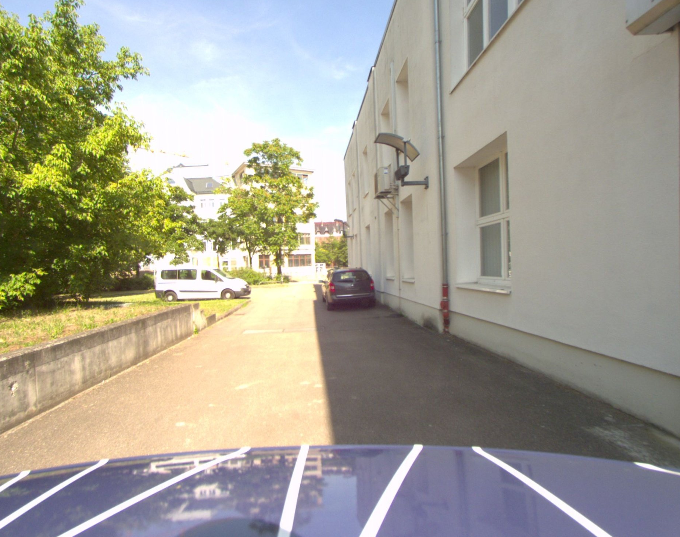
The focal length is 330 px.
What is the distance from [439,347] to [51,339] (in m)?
6.54

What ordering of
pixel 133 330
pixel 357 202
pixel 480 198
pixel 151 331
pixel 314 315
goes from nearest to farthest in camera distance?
pixel 133 330, pixel 151 331, pixel 480 198, pixel 314 315, pixel 357 202

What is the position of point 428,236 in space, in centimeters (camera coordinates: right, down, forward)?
(192, -71, 776)

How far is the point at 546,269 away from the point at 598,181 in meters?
1.11

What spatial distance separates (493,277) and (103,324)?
7.29 metres

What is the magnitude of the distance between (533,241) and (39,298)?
10080 millimetres

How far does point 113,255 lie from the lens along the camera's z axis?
881 cm

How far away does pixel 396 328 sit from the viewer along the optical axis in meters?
8.97

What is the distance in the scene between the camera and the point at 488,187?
265 inches

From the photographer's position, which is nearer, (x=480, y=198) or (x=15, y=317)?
(x=480, y=198)

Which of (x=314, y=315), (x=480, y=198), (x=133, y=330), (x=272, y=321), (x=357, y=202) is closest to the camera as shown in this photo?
(x=133, y=330)

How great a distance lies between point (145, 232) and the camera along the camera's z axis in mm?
9860

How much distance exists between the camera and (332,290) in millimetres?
11374

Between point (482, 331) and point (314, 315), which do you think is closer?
point (482, 331)

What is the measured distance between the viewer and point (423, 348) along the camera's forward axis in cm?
676

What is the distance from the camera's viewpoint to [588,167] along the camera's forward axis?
3630 millimetres

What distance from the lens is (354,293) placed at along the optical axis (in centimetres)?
1122

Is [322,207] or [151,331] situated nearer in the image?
[151,331]

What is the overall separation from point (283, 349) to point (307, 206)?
30205 mm

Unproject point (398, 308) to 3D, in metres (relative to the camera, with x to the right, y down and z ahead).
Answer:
(1.74, 1.24, 10.52)

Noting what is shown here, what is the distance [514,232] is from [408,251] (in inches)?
202

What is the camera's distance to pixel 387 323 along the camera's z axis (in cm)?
961

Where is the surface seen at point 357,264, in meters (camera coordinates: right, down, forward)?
(0.88, -0.19, 19.67)
